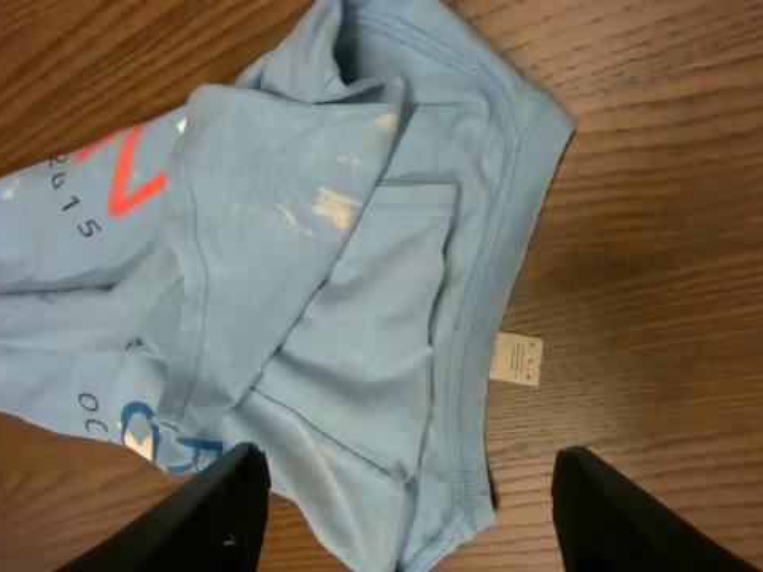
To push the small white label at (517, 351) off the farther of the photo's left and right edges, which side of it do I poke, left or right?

right

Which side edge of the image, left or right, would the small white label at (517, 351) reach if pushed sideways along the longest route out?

left

